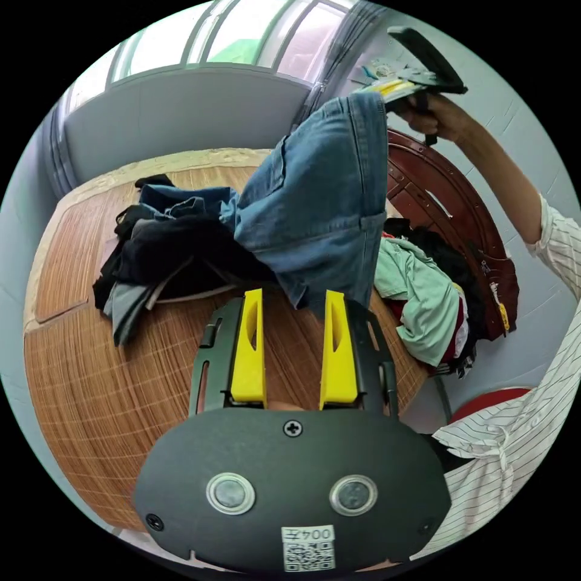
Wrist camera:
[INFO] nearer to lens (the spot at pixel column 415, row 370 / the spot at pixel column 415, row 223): The spot at pixel column 415, row 370.
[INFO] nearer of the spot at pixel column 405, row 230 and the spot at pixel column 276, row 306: The spot at pixel column 276, row 306.
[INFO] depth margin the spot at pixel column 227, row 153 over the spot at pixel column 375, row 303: 0.29 meters.
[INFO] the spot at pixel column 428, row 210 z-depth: 1.38 meters.
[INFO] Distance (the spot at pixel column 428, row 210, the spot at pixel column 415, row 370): 1.67 meters.
